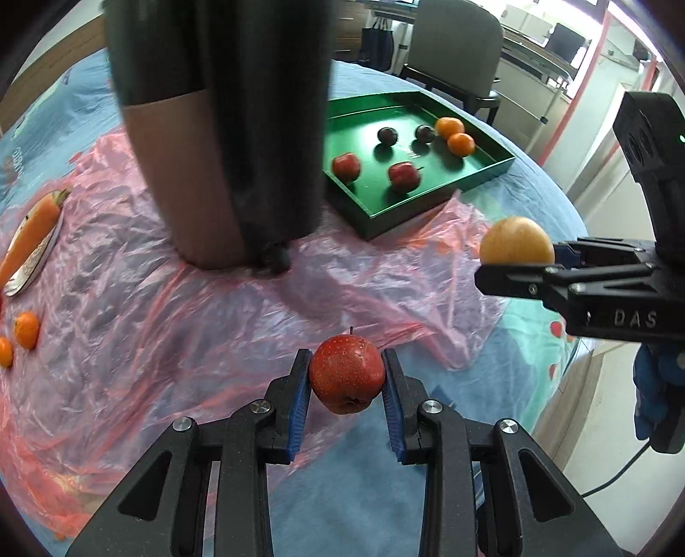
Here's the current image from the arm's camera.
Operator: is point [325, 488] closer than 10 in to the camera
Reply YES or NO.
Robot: YES
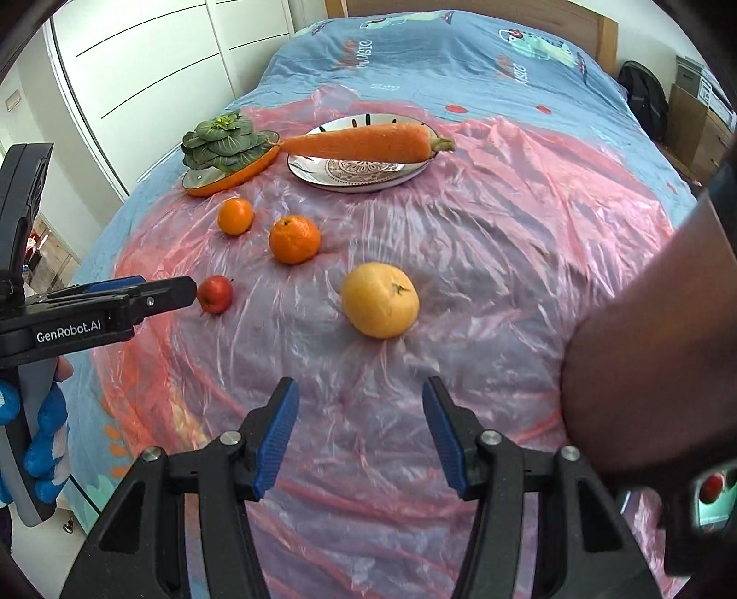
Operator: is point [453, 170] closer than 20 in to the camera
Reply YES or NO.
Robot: YES
